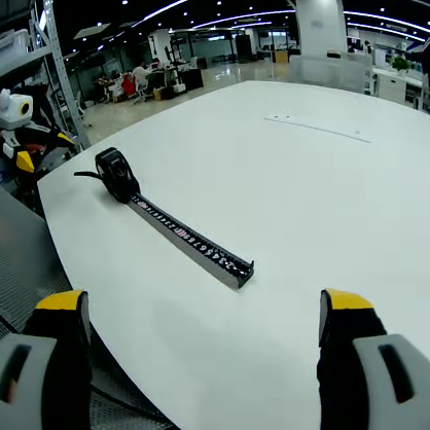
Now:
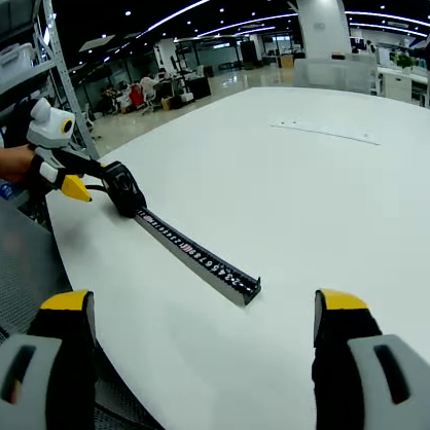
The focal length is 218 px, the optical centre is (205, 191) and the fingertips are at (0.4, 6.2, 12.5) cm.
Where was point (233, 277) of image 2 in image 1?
[226, 260]
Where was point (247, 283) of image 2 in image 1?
[240, 266]
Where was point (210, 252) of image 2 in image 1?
[204, 237]
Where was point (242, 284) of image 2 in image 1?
[235, 267]
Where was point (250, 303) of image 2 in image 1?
[244, 286]
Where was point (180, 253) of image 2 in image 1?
[174, 238]
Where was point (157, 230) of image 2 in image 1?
[151, 216]
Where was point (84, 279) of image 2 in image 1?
[78, 263]
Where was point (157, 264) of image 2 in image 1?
[151, 248]
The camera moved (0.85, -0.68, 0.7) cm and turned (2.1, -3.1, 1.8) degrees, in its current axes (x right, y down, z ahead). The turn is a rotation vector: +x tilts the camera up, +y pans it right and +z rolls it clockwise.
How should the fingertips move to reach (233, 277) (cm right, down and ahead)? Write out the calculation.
In image 1: (226, 260)
Lens distortion: small
Corrected for the turn = (226, 260) rotated by (-2.1, 3.1, -1.8) degrees = (241, 269)
Disparity in x = 241 − 233 = 8 px, too small to triangulate
Depth by eye ≈ 20.4 cm
Right of the camera ≈ 2.8 cm
Down from the camera ≈ 8.5 cm
From the fingertips = (right, down, depth) − fingertips = (2.8, 8.5, 20.4) − (0.4, 6.2, 12.5) = (2.4, 2.3, 7.9) cm
Would the fingertips close on that exact spot? no
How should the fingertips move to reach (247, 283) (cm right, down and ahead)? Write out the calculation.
In image 1: (240, 266)
Lens distortion: small
Corrected for the turn = (240, 266) rotated by (-2.1, 3.1, -1.8) degrees = (255, 275)
Disparity in x = 255 − 247 = 8 px, too small to triangulate
Depth by eye ≈ 19.3 cm
Right of the camera ≈ 4.0 cm
Down from the camera ≈ 8.8 cm
From the fingertips = (right, down, depth) − fingertips = (4.0, 8.8, 19.3) − (0.4, 6.2, 12.5) = (3.6, 2.6, 6.8) cm
Would the fingertips close on that exact spot? no
